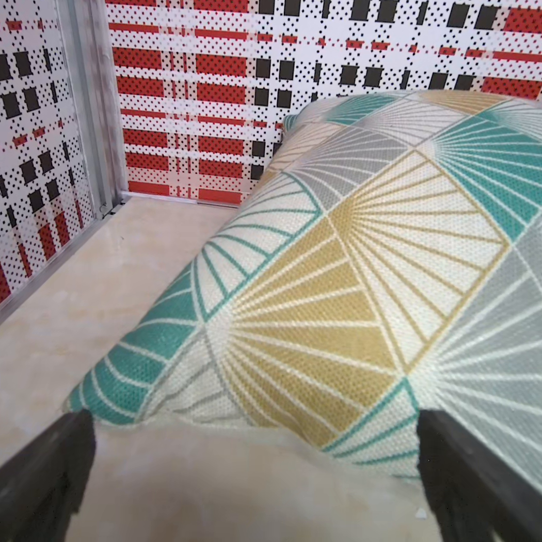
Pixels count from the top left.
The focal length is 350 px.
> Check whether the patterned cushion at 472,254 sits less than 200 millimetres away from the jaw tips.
Yes
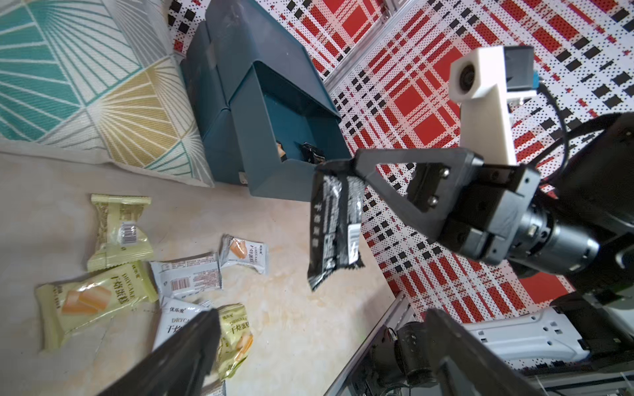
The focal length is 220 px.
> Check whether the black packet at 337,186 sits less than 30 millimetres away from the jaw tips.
No
